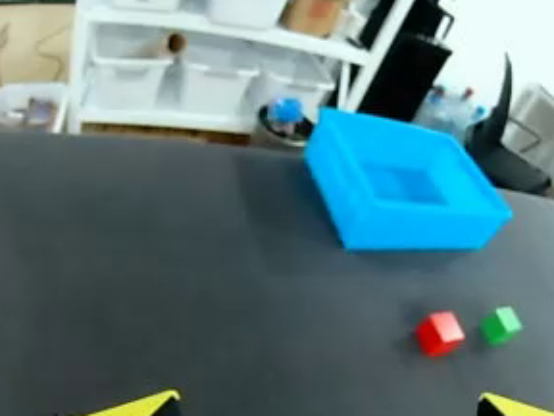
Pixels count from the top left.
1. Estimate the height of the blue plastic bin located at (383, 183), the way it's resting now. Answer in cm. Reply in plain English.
I'd say 7 centimeters.
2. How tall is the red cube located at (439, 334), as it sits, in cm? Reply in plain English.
It's 3 centimeters tall.
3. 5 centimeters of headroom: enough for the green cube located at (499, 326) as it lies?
Yes.
